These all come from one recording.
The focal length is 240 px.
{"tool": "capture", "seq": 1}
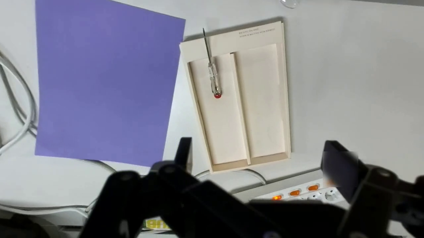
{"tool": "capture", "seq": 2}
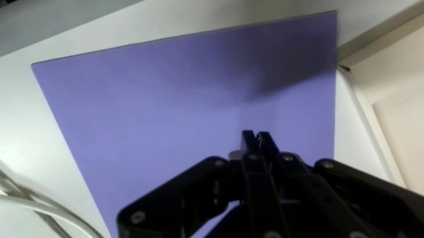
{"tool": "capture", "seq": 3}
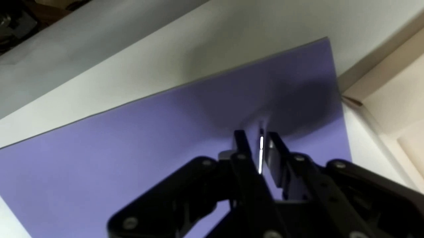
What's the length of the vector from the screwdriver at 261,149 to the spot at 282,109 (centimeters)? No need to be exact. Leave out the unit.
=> 3
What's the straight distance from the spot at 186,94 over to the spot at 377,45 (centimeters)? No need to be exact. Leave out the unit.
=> 13
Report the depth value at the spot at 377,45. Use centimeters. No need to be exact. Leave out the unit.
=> 16
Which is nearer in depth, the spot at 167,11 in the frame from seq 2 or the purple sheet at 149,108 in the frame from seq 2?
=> spot at 167,11 in the frame from seq 2
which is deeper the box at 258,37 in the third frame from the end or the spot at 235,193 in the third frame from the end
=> spot at 235,193 in the third frame from the end
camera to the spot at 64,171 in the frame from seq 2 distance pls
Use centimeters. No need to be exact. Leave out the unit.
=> 26
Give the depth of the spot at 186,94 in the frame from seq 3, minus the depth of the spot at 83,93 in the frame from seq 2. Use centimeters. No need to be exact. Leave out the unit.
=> -5
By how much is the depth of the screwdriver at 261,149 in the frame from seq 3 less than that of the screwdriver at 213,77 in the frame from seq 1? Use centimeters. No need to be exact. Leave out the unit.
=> 29
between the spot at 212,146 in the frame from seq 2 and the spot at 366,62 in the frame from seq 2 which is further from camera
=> spot at 212,146 in the frame from seq 2
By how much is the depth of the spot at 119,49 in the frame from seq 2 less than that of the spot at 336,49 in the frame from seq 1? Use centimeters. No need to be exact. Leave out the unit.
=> 27
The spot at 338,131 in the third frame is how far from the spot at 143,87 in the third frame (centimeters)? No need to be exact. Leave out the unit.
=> 14
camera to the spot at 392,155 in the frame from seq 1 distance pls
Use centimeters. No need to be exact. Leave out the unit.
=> 58
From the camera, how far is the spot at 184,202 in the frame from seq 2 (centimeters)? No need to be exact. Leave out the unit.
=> 9
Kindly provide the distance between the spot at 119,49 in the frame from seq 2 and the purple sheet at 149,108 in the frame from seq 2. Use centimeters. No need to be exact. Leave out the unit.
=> 6
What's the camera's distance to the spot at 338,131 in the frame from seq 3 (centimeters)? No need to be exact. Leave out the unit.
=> 18
